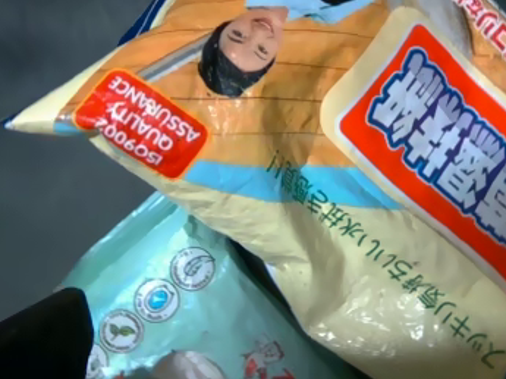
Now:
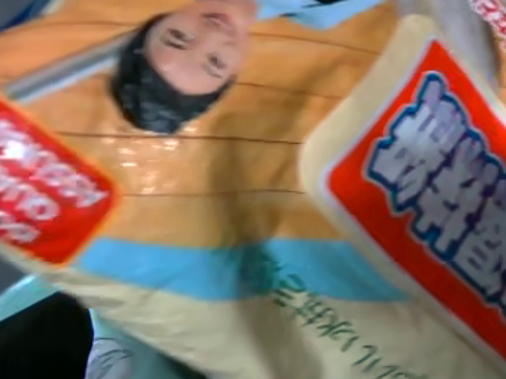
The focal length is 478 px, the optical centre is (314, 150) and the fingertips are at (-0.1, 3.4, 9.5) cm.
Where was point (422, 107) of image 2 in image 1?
[408, 73]
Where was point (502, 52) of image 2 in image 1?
[474, 29]
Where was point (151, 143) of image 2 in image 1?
[226, 102]
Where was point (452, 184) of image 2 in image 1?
[435, 128]
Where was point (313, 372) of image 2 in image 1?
[338, 260]
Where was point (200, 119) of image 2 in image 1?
[254, 86]
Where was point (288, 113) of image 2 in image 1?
[310, 81]
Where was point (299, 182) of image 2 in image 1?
[321, 127]
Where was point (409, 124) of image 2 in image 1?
[398, 85]
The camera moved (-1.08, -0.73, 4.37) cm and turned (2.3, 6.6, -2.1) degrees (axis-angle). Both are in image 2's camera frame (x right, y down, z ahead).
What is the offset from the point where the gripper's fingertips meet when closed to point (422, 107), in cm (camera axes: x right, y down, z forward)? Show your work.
Match in image 1: (408, 73)
Lens distortion: small
Corrected for the turn = (408, 73) rotated by (-2.3, -6.6, 2.1) degrees = (354, 96)
Parallax in x = 354 - 422 = -68 px
Pixels from centre = 354 - 314 = 40 px
Depth = (focal length * move right - pixels from centre * move ahead) / parallax = (478 * (-1.08) - 40 * 4.37) / (-68) = (-516.24 - 174.8) / (-68) = -691.04 / (-68) = 10.2 cm
Right of the camera = (x - centre x) * depth / focal length = (422 - 314) * 10.2 / 478 = 2.3 cm
Down from the camera = (y - centre y) * depth / focal length = (107 - 150) * 10.2 / 478 = -0.9 cm
Offset = (right, down, depth) - fingertips = (2.3, -0.9, 10.2) - (-0.1, 3.4, 9.5) = (2.4, -4.3, 0.7) cm
Would the fingertips close on that exact spot? no
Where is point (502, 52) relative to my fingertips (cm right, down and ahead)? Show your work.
Match in image 1: (474, 29)
Lens distortion: small
Corrected for the turn = (474, 29) rotated by (-2.3, -6.6, 2.1) degrees = (417, 57)
Parallax in x = 417 - 502 = -85 px
Pixels from centre = 417 - 314 = 103 px
Depth = (focal length * move right - pixels from centre * move ahead) / parallax = (478 * (-1.08) - 103 * 4.37) / (-85) = (-516.24 - 450.11) / (-85) = -966.35 / (-85) = 11.4 cm
Right of the camera = (x - centre x) * depth / focal length = (502 - 314) * 11.4 / 478 = 4.5 cm
Down from the camera = (y - centre y) * depth / focal length = (52 - 150) * 11.4 / 478 = -2.3 cm
Offset = (right, down, depth) - fingertips = (4.5, -2.3, 11.4) - (-0.1, 3.4, 9.5) = (4.6, -5.7, 1.9) cm
Would the fingertips close on that exact spot? no
